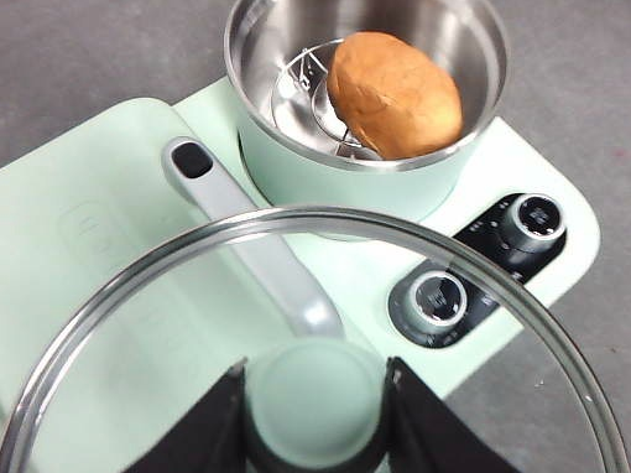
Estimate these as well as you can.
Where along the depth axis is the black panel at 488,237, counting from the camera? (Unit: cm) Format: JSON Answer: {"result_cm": 35.5}
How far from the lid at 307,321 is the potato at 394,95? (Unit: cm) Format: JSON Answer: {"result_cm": 13.2}
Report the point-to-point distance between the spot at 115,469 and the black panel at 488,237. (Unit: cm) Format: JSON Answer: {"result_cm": 24.8}
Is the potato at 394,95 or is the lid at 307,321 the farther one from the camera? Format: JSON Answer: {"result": "potato"}
